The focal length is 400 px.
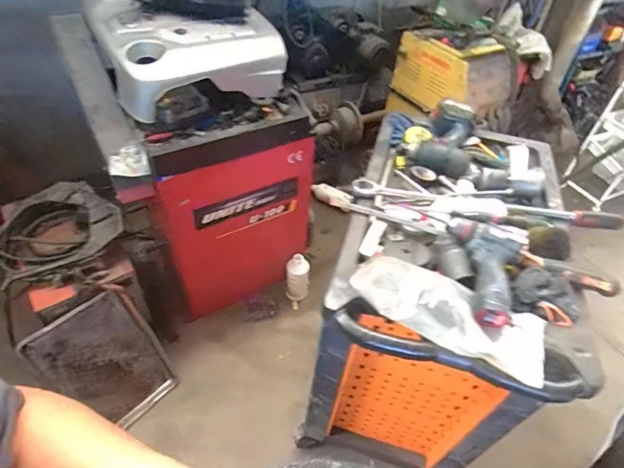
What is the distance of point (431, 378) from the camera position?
925mm

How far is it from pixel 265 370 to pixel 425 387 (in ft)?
3.05

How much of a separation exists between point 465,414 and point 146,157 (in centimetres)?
110.7

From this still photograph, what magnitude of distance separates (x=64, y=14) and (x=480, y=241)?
4.505 feet

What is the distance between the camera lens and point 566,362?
0.66m

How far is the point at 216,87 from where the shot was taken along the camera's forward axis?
121.8 cm

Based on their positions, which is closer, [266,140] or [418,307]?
[418,307]

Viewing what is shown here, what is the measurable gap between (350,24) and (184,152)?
64.50 inches

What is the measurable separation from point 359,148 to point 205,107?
1121 millimetres

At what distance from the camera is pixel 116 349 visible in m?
1.40

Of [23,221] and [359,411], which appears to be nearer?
[359,411]

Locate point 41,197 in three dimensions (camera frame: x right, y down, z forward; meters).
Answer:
(-0.953, -0.129, 1.420)

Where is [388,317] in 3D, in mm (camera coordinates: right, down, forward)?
(129, 142, 676)

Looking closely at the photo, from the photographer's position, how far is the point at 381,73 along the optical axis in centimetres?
245.8

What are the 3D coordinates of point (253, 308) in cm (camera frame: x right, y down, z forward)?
(-27.4, 35.3, 189.6)

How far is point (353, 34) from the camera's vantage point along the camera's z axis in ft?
7.28

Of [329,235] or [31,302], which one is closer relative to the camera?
[31,302]

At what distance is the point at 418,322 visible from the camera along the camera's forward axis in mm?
669

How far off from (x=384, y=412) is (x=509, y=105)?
1.72 m

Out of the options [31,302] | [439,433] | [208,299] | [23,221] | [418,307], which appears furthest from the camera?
[208,299]

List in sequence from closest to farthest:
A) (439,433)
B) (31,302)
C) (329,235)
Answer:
(439,433)
(31,302)
(329,235)

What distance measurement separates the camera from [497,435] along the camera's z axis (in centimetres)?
94.4

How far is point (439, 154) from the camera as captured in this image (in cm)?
96.6
